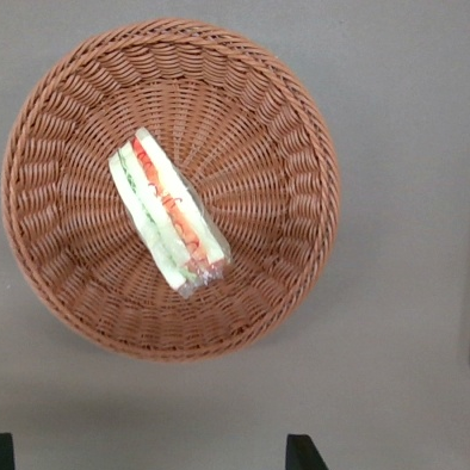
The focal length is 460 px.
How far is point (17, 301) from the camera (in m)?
0.488
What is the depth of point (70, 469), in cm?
55.4
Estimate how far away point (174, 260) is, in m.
0.343
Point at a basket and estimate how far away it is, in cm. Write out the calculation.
Position in the image: (228, 112)
Edge pixels: (2, 190), (338, 190)
Span in pixels = 338 - 2 = 336 px
Actual span ~ 28.6 cm
Distance = focal length * actual span / span in pixels = 460 * 28.6 / 336 = 39.2 cm
